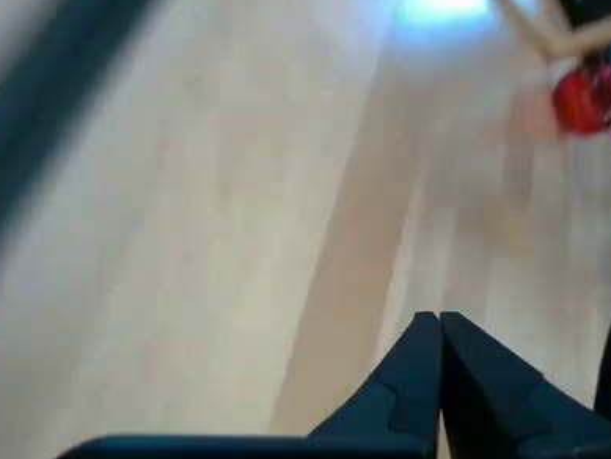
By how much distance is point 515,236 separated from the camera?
349 millimetres

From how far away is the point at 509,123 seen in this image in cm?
37.1

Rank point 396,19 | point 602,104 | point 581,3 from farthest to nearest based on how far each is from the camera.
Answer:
point 581,3 > point 602,104 > point 396,19

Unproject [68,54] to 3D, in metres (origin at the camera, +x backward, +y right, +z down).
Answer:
(-0.153, -0.064, -0.048)

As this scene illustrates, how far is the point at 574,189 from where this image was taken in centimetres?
46.3

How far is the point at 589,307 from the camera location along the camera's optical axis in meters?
0.449

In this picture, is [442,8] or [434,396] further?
[442,8]

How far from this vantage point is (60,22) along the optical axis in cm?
15.3

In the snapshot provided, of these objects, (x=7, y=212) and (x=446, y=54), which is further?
(x=446, y=54)

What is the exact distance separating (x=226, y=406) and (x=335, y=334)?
2.20 inches

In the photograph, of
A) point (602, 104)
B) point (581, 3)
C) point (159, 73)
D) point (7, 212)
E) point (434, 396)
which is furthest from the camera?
point (581, 3)

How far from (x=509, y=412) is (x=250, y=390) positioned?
0.126 meters

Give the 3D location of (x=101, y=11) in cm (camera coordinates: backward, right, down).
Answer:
(-16.1, -5.9, -6.4)

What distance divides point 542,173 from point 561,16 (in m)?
0.218

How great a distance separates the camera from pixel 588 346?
1.408 feet

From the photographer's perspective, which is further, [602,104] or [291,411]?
[602,104]

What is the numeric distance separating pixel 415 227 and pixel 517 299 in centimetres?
12.8

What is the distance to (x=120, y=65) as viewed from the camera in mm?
163

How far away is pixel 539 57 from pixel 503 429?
463mm

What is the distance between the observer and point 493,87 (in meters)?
0.359

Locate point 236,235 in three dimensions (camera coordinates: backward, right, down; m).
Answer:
(-0.182, -0.023, 0.002)

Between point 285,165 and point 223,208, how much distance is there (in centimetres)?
3.5

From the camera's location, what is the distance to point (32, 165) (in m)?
0.142
